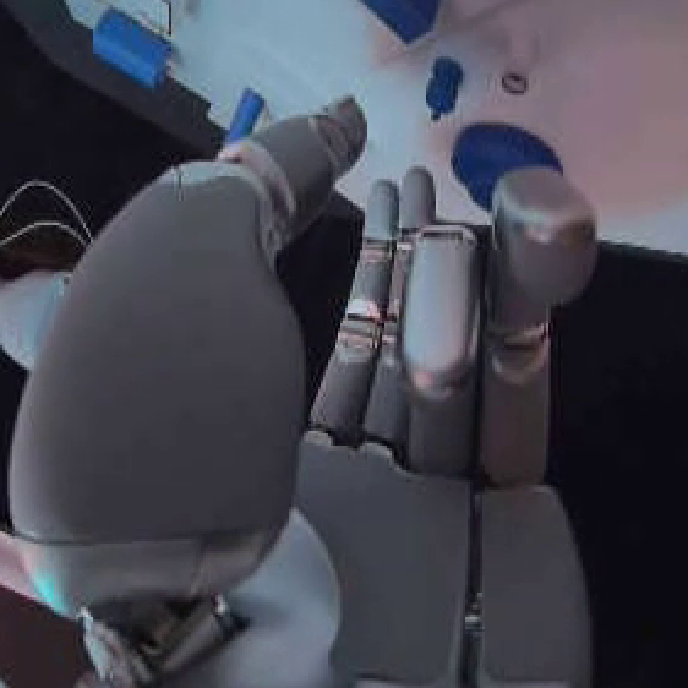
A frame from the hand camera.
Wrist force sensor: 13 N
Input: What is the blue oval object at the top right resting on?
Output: A pale tabletop
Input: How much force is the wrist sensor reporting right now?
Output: 13 N
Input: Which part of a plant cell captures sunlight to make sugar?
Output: The chloroplast
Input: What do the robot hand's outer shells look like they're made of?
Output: They look like smooth grey plastic or painted metal.
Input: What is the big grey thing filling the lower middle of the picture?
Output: A robotic hand
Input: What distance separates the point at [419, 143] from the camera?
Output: 7.5 inches
